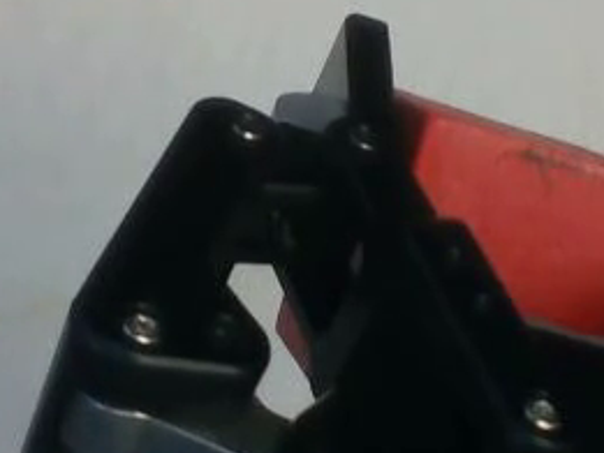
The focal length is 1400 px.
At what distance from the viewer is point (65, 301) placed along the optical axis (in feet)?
1.683

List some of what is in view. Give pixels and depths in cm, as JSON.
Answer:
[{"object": "cube", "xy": [547, 220], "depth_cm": 19.5}]

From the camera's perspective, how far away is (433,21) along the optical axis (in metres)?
0.520

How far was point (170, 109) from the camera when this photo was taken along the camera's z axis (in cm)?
50.7

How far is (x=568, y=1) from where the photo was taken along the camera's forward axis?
52.9 cm

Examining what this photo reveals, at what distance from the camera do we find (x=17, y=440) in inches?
20.48

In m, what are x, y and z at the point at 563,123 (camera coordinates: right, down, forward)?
(0.100, -0.039, 0.539)

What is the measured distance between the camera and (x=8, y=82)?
0.493 meters

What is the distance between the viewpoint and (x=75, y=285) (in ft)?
1.679

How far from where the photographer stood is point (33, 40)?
492 millimetres

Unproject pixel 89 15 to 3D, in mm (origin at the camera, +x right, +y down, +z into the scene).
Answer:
(-73, -73, 494)
